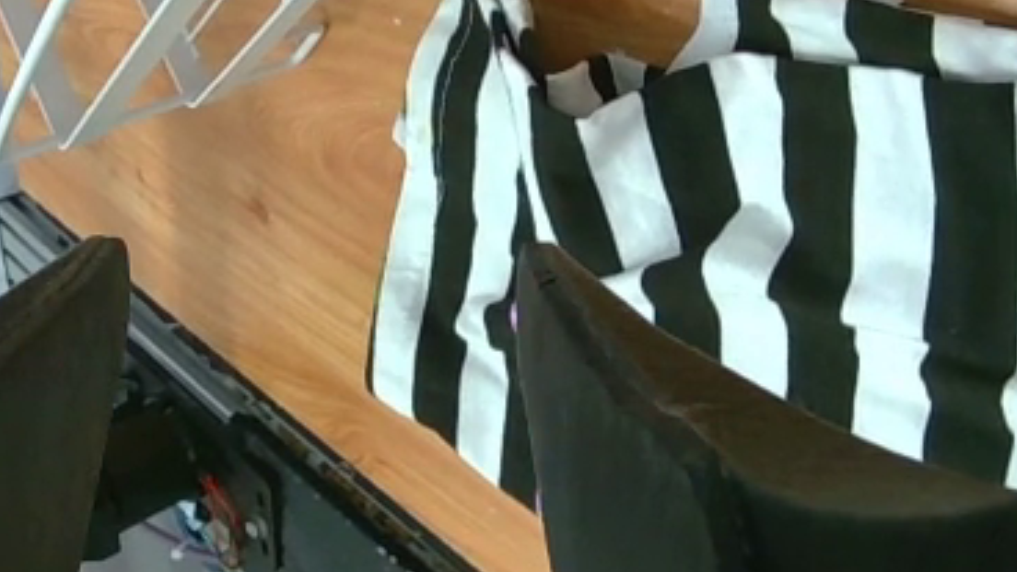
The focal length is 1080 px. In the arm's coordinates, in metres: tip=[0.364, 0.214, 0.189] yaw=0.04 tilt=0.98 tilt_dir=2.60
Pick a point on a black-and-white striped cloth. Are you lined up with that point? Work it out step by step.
Black-and-white striped cloth: at (960, 233)
Going straight down, the gripper lands at: (893, 46)
Gap right in the image ≈ 0.022 m
Gap up in the image ≈ -0.039 m
Image right, in the arm's axes = (cos(yaw), sin(yaw)) = (cos(0.04), sin(0.04)) = (0.999, 0.040)
Image up, in the arm's axes = (-sin(yaw), cos(yaw)) = (-0.040, 0.999)
Move = gap right * image right + gap up * image up = 0.022 * (0.999, 0.040) + (-0.039) * (-0.040, 0.999) = (0.024, -0.038) m
Target = tip + move = (0.364, 0.214) + (0.024, -0.038) = (0.388, 0.176) m
Length of the move = sqrt(0.024^2 + (-0.038)^2) = 0.045 m
Lined up (within 0.02 m)? 0.045 >= 0.02, so no
